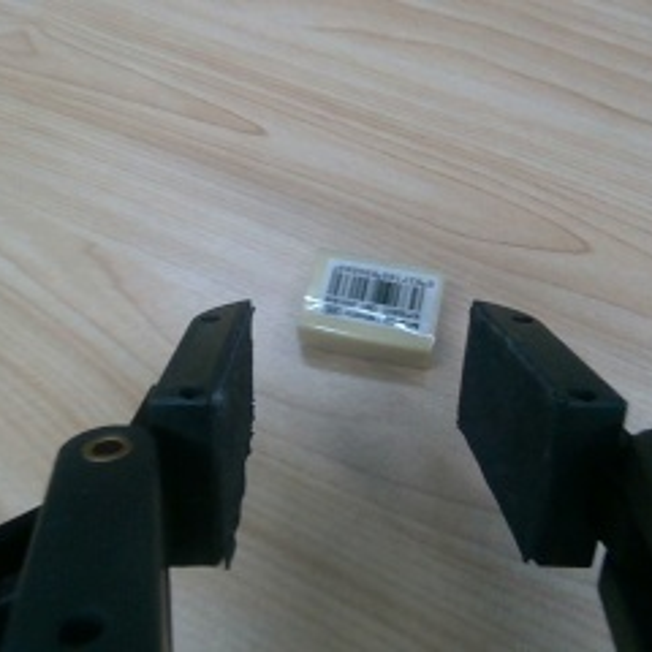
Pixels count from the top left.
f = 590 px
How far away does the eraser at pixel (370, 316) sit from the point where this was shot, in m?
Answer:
0.138 metres
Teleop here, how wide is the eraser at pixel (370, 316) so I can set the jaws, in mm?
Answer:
22 millimetres
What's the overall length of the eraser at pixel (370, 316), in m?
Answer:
0.032 metres
